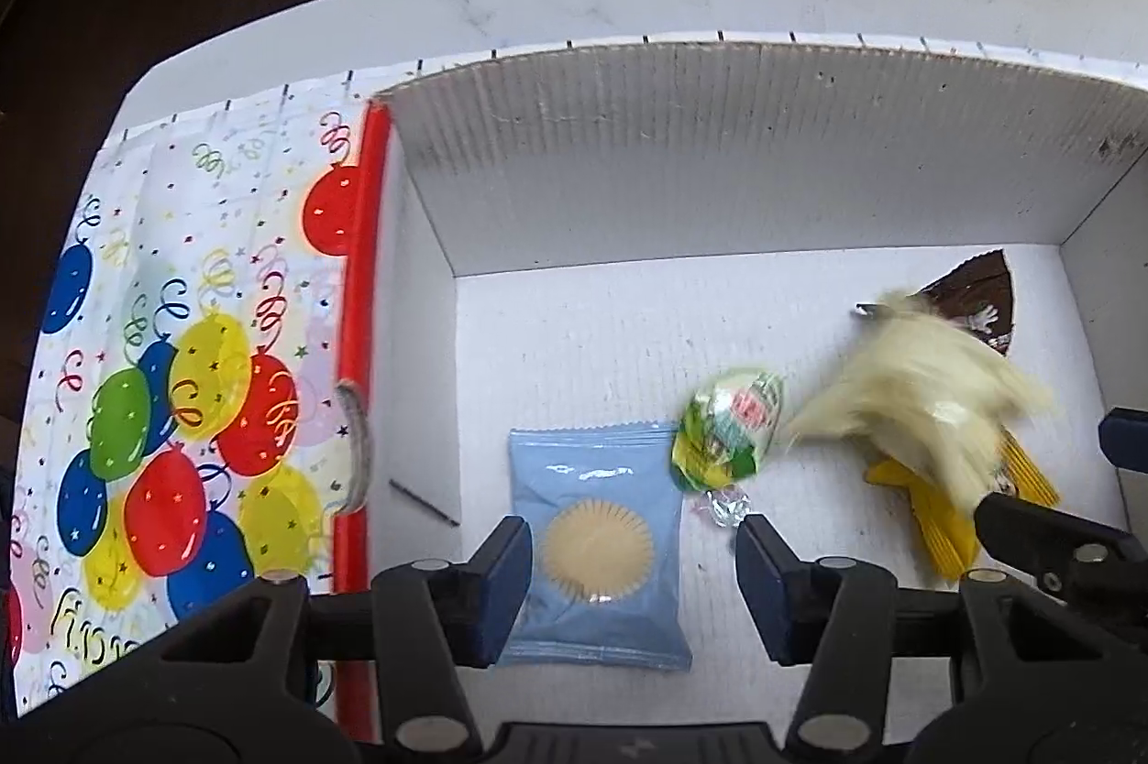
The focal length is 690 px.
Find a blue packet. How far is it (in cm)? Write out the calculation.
Position in the image: (608, 479)
Edges: (595, 663), (605, 427)
Apparent size = √((605 − 595)² + (663 − 427)²) = 236 px
True size ≈ 8.2 cm
Distance = focal length × true size ÷ apparent size = 690 × 8.2 ÷ 236 = 24.0 cm
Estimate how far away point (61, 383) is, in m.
0.253
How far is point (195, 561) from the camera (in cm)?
22.7
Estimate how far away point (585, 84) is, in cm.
18.5
